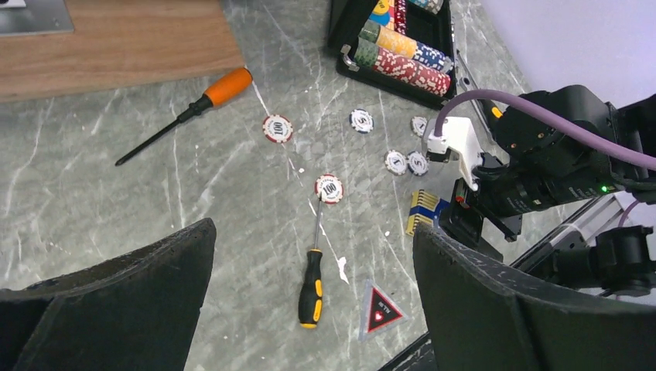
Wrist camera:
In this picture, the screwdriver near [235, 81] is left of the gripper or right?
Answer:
left
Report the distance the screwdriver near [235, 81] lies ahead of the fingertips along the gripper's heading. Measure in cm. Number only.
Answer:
27.3
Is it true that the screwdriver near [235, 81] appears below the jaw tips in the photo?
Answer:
no
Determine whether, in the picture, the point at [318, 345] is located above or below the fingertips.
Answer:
below
